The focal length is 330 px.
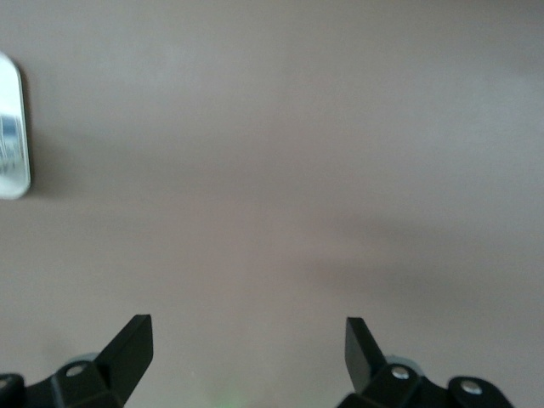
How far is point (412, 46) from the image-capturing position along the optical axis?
1.576 ft

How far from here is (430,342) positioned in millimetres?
589

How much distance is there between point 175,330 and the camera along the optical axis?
1.958ft

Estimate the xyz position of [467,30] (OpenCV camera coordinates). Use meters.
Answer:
(0.282, -0.255, 0.474)

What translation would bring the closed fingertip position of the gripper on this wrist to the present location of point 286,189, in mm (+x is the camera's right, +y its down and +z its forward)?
(31, -85, 370)

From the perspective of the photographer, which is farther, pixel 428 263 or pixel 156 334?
pixel 156 334

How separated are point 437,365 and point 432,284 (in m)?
0.164

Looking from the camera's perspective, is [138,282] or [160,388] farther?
[160,388]

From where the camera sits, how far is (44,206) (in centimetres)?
55.0

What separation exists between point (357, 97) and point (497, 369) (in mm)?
554

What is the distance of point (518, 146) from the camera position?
1.667ft

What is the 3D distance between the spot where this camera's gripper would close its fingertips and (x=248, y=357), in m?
0.496

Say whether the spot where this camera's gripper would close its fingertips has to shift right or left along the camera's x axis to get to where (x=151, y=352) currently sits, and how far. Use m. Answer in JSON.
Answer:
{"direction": "left", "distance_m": 0.048}

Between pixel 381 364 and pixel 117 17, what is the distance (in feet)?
1.855

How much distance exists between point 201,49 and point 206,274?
1.186ft

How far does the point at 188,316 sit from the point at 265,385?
0.199m

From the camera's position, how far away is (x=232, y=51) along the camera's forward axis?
489 mm

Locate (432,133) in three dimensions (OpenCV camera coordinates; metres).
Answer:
(0.245, -0.112, 0.507)

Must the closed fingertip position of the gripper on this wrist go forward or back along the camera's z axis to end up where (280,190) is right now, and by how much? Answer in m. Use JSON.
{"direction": "forward", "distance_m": 0.370}

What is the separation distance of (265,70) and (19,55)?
1.238ft

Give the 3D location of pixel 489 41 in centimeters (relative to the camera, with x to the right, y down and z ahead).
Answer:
(31.4, -24.0, 47.6)

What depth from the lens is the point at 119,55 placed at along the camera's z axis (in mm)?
494

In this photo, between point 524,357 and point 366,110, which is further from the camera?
point 524,357

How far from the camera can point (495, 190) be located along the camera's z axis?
1.721 feet

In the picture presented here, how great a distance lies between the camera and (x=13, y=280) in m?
0.582

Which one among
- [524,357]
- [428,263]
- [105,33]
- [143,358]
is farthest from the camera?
[524,357]

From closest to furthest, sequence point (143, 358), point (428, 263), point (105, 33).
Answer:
point (143, 358), point (105, 33), point (428, 263)
